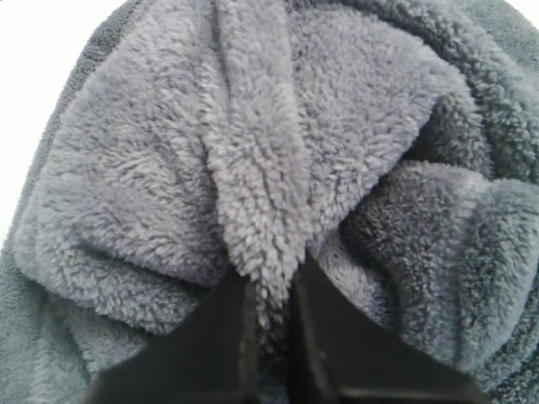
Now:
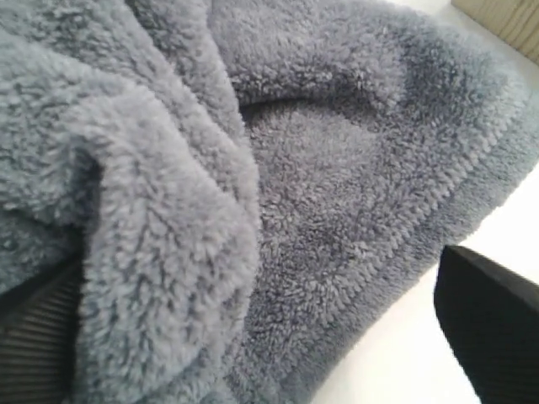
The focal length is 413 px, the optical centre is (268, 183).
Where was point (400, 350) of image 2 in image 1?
out of view
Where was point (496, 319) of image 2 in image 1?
on the gripper
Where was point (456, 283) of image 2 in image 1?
on the gripper
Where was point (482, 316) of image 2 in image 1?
on the gripper
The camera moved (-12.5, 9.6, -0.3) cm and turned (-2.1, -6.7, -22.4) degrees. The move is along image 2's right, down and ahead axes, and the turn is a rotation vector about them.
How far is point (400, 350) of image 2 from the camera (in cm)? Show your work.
Match in image 1: out of view, so can't triangulate
Depth by eye ≈ 17.2 cm
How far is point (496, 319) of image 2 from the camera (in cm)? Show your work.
Match in image 1: it moves with the camera, so can't triangulate
Depth by eye ≈ 8.9 cm
